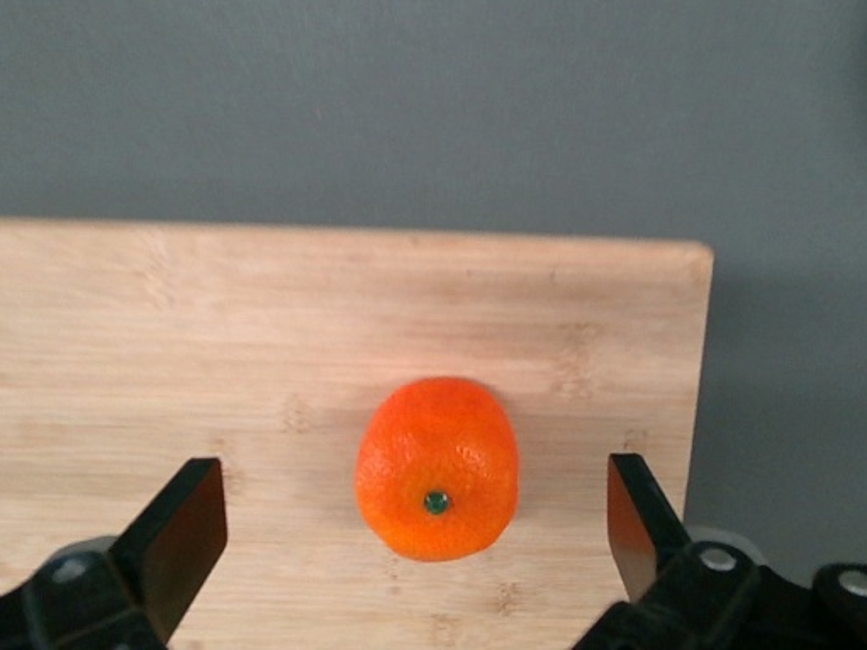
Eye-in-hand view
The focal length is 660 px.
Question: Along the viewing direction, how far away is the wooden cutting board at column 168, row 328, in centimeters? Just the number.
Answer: 28.8

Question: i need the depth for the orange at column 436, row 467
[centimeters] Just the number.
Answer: 24.7

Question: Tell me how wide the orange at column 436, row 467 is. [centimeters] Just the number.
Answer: 6.5

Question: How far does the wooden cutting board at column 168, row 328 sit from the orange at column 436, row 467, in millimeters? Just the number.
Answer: 134

